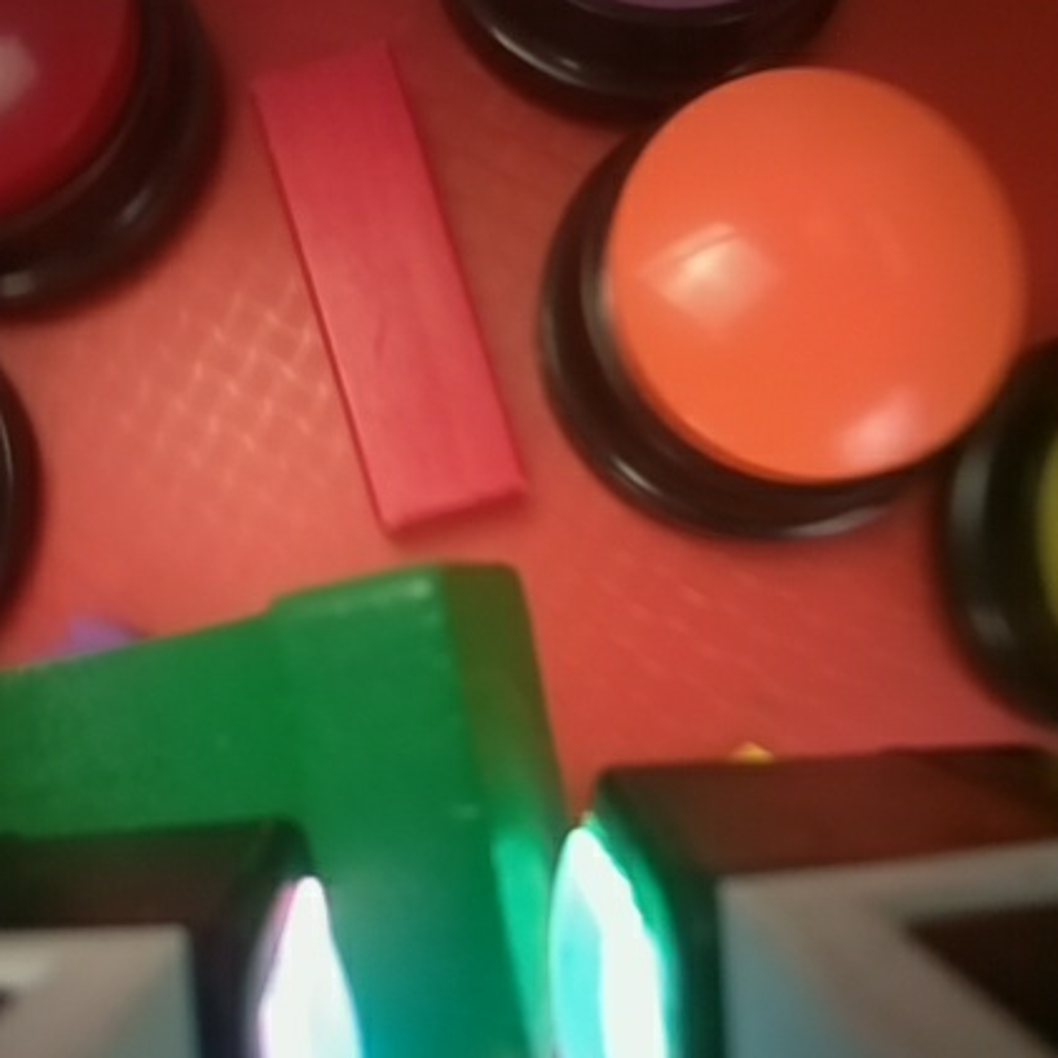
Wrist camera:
1. If the camera were level and pointing due north, would the red tray @ 204,488 be toward the west or east?
west
2. To bring the red tray @ 204,488 to the middle of the view, should the viewport pan left or right?
left
